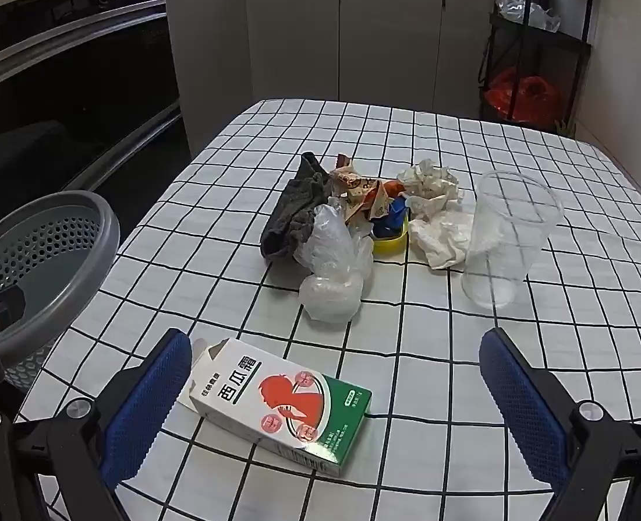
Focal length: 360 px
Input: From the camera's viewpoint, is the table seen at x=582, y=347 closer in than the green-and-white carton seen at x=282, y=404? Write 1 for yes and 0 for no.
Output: 0
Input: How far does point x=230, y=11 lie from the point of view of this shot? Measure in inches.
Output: 38.7 in
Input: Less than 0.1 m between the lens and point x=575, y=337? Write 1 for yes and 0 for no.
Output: 0
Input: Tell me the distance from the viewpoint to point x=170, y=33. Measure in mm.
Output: 733 mm
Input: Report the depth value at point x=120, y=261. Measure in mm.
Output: 320 mm
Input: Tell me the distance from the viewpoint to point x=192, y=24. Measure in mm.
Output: 807 mm
